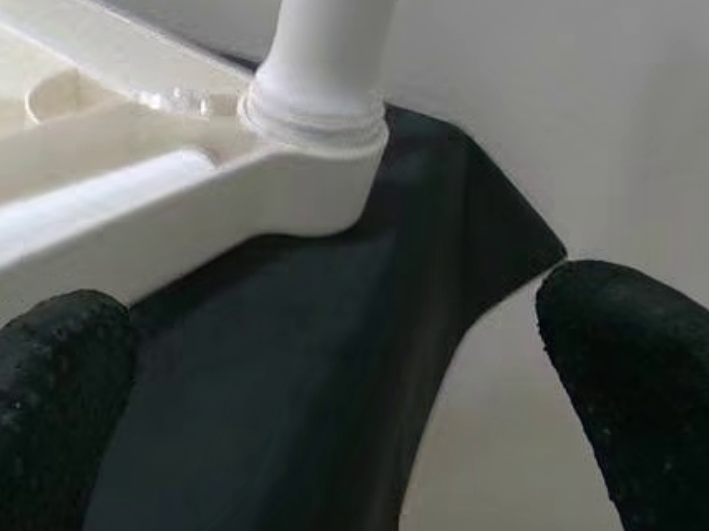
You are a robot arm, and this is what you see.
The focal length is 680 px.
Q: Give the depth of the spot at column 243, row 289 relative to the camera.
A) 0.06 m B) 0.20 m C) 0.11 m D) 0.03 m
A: B) 0.20 m
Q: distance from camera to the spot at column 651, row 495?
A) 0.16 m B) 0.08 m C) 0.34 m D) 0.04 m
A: B) 0.08 m
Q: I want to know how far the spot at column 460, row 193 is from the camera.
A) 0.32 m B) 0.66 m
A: A) 0.32 m
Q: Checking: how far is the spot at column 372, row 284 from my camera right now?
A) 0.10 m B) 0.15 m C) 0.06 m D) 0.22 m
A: D) 0.22 m
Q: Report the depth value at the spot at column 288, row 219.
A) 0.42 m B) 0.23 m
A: B) 0.23 m
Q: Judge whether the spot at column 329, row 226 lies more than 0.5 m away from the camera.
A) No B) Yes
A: A) No
